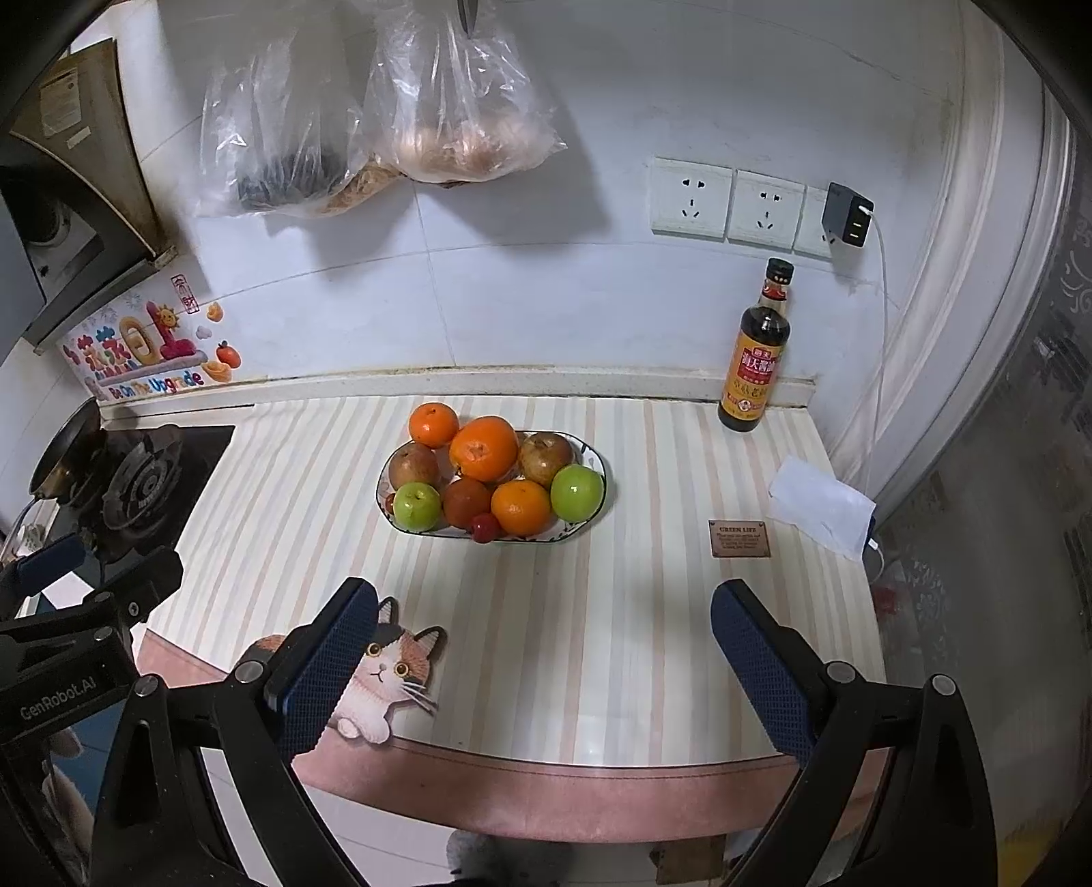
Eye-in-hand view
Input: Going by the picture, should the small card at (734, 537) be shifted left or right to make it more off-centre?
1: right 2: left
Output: 1: right
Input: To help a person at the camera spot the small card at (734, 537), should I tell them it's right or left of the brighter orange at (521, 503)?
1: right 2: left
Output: 1: right
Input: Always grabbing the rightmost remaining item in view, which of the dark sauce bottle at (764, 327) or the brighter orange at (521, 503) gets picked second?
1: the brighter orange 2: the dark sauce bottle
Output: 1: the brighter orange
